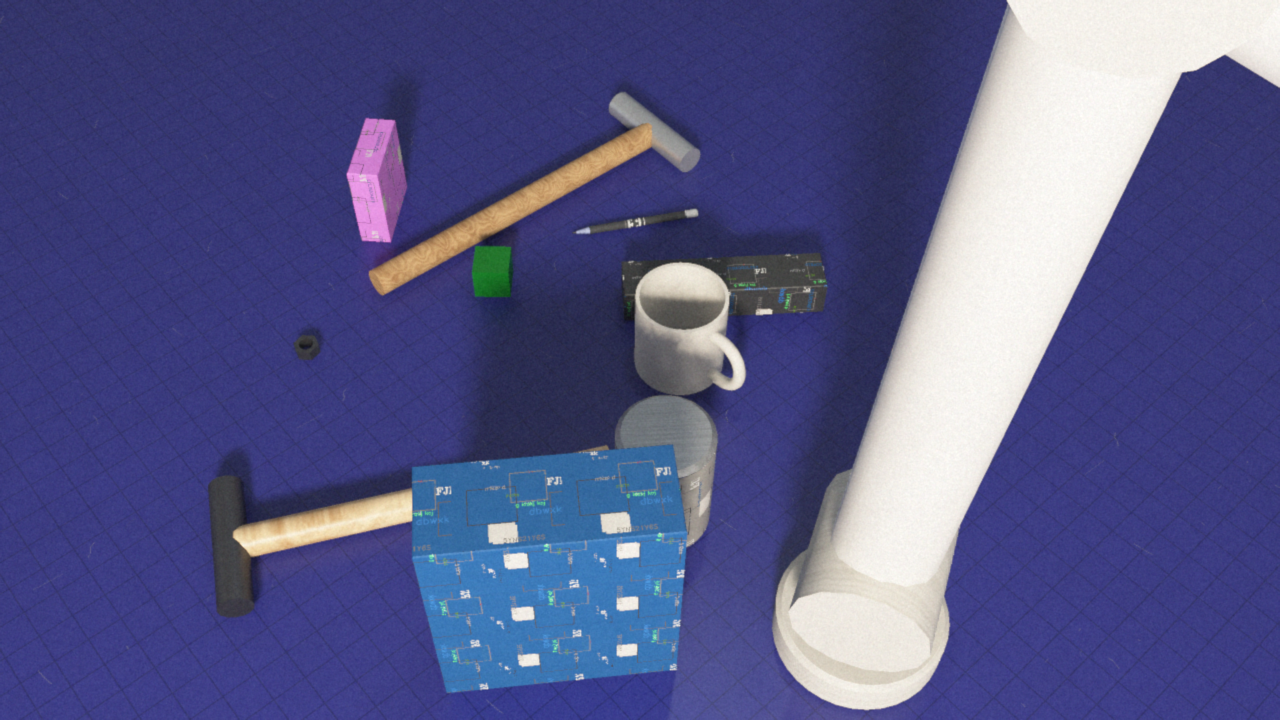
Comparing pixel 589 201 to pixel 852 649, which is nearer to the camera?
pixel 852 649

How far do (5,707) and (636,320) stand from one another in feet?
1.780

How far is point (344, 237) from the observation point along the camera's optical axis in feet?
3.817

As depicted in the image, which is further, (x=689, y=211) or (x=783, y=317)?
(x=689, y=211)

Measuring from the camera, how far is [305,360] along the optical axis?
42.14 inches

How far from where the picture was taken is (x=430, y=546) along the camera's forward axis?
29.07 inches

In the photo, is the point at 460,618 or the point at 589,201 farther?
the point at 589,201

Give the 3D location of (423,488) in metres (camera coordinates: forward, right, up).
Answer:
(0.764, -0.133, -0.079)

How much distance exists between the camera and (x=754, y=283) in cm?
108.6

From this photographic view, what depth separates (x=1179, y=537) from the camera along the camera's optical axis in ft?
3.184

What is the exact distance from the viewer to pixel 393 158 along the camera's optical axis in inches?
45.14

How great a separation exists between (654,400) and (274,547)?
0.309 m

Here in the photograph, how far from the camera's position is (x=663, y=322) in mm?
1088

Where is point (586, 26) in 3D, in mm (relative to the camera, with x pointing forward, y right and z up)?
(1371, -59, 368)

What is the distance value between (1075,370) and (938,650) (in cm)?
32.7

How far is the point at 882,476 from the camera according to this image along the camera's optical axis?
71.4 centimetres

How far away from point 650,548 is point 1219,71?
94.7 centimetres
